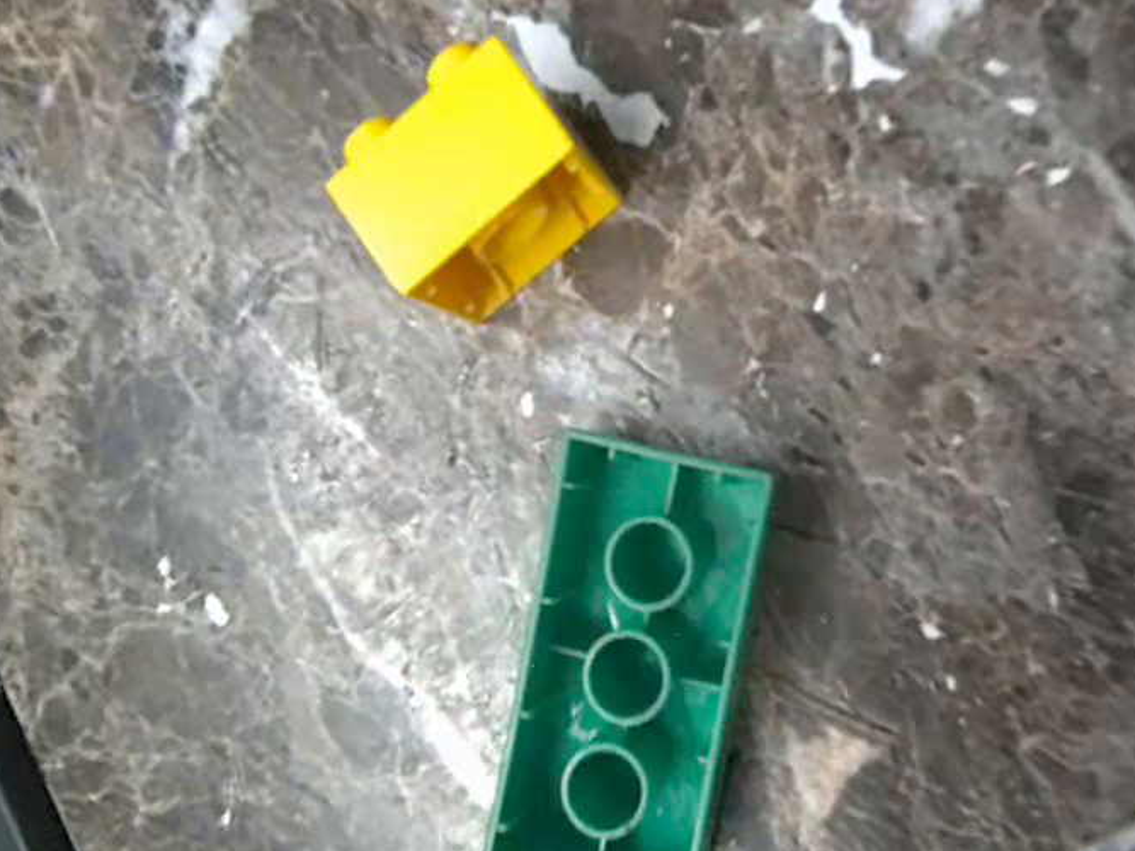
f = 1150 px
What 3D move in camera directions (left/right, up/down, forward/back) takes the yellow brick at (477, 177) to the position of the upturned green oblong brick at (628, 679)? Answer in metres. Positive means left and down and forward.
[-0.020, +0.067, +0.012]
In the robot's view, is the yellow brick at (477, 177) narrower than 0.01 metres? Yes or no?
no
